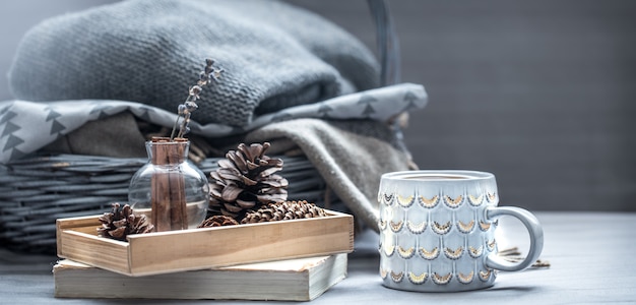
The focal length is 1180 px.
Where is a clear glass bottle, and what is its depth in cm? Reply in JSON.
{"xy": [170, 187], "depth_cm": 93.9}
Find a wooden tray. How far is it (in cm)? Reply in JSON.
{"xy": [204, 245], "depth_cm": 89.5}
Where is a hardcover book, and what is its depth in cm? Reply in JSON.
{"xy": [207, 282], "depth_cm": 90.7}
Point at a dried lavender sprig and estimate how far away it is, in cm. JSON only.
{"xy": [193, 97], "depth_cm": 99.8}
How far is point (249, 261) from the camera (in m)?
0.92
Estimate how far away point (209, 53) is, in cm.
116.1
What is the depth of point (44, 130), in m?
1.08
